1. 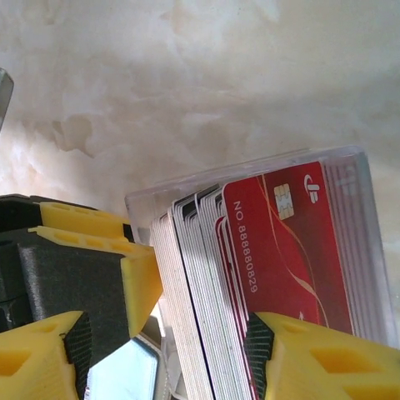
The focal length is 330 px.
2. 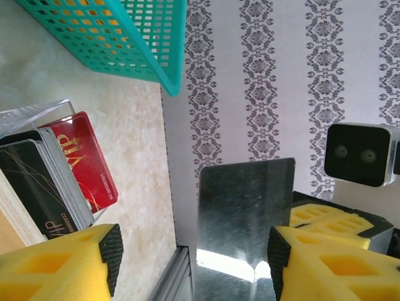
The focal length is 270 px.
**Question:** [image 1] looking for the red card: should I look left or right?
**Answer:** Right.

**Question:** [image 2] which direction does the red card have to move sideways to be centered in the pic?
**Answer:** Right.

